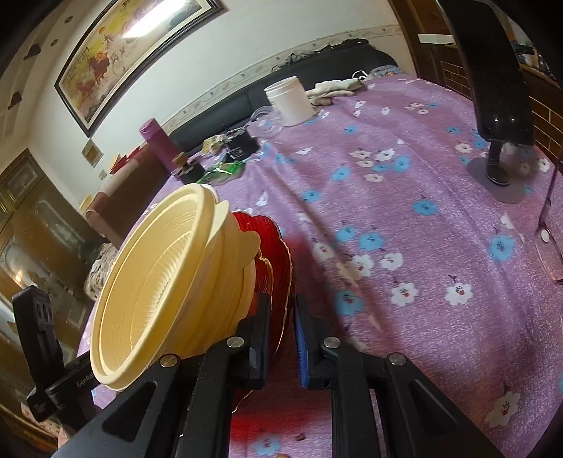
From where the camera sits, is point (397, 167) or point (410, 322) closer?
point (410, 322)

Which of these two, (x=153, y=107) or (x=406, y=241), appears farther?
(x=153, y=107)

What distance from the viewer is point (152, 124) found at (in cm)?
48.3

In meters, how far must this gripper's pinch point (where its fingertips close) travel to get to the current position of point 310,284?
0.049

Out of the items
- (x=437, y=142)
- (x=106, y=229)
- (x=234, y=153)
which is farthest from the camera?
(x=106, y=229)

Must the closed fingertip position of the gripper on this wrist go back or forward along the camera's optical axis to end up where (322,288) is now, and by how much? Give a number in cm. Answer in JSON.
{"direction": "forward", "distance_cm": 3.4}

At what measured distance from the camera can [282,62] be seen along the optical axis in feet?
3.906

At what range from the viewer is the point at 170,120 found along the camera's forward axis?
153.2 cm

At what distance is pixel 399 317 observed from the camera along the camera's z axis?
0.124m

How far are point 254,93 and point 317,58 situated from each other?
0.512m

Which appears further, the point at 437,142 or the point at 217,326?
the point at 437,142

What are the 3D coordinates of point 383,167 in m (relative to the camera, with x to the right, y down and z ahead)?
(0.126, -0.090, 0.225)

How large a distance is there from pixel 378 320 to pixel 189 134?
5.799 ft

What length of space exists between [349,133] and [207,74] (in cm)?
163.8

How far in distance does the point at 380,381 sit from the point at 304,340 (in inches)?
1.35

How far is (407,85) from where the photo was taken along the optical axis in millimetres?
331

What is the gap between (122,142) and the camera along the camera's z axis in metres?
1.631

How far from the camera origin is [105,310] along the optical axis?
0.141 metres

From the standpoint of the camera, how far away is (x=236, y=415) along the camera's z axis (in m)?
0.126

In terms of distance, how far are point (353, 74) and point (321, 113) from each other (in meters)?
1.073

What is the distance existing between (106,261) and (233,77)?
6.918 feet

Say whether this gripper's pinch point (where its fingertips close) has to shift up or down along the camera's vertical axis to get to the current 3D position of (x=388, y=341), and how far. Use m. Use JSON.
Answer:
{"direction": "down", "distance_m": 0.028}

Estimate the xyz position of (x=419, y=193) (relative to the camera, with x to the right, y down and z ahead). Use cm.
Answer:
(14.1, -5.0, 17.7)

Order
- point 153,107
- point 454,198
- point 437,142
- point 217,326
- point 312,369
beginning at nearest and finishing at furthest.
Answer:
point 312,369, point 217,326, point 454,198, point 437,142, point 153,107

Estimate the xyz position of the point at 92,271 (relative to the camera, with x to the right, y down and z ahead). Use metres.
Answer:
(-2.248, 0.341, 1.897)

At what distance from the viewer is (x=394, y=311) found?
0.422 feet

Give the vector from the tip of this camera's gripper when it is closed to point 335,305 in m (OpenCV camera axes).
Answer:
(0.041, 0.009, 0.020)
